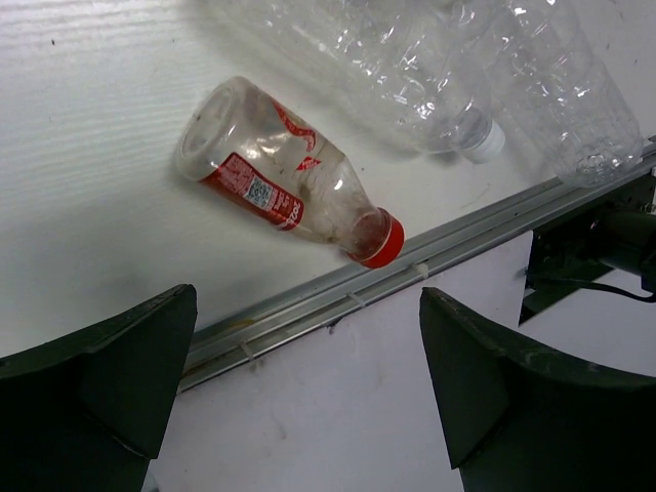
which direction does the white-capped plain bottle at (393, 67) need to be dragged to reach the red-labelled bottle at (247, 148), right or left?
left
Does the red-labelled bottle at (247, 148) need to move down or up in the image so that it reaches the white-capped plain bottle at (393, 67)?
up
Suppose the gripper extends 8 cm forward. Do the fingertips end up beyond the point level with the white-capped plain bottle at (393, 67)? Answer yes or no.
No.
